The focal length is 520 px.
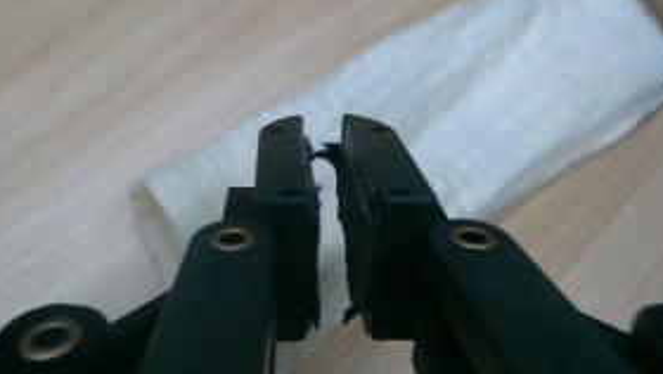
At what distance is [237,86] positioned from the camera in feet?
0.60

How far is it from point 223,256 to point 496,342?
1.40 inches

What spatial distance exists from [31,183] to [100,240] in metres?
0.03

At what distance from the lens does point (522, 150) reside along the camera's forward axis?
0.19 metres

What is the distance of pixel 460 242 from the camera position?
76mm

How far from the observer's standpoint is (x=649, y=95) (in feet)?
0.72

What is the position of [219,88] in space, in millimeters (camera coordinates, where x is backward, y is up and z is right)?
(-182, 36, -41)

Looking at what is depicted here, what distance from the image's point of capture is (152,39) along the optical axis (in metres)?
0.19

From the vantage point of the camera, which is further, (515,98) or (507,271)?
(515,98)

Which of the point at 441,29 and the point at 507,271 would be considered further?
the point at 441,29

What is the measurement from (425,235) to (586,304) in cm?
11.3

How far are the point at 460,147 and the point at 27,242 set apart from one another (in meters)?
0.14

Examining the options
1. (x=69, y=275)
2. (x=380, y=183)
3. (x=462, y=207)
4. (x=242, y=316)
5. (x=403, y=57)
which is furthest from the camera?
(x=403, y=57)

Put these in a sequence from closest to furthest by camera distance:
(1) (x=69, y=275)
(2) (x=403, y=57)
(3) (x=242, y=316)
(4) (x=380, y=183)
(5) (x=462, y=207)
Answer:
(3) (x=242, y=316) < (4) (x=380, y=183) < (1) (x=69, y=275) < (5) (x=462, y=207) < (2) (x=403, y=57)

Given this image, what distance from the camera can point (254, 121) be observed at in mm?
177

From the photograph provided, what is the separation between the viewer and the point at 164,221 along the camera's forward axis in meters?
0.15

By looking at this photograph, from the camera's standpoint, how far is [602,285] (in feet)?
0.57

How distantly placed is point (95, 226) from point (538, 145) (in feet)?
0.51

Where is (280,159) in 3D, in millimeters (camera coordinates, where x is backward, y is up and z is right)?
(-94, 5, -10)

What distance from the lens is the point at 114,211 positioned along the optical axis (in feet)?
0.50

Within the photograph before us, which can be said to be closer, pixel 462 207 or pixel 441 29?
pixel 462 207

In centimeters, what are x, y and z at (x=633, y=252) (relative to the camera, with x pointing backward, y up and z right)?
(-18.1, -2.2, 10.0)

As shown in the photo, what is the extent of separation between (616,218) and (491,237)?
133mm
